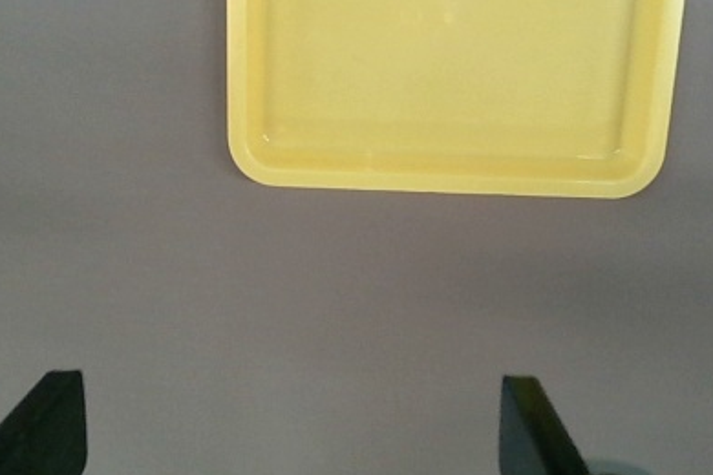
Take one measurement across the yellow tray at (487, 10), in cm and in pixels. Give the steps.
Physical size ≈ 33.1 cm
Edges: (228, 2), (680, 17)
Size in pixels = √((680 − 228)² + (17 − 2)²) = 452 px
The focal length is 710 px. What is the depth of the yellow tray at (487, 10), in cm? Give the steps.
Depth = focal length × physical size / size in pixels = 710 × 33.1 / 452 = 52.0 cm
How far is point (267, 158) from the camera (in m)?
0.56
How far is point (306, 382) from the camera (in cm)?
61.6
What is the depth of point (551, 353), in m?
0.60
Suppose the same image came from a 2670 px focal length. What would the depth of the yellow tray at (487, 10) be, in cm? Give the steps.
Depth = focal length × physical size / size in pixels = 2670 × 33.1 / 452 = 195.5 cm
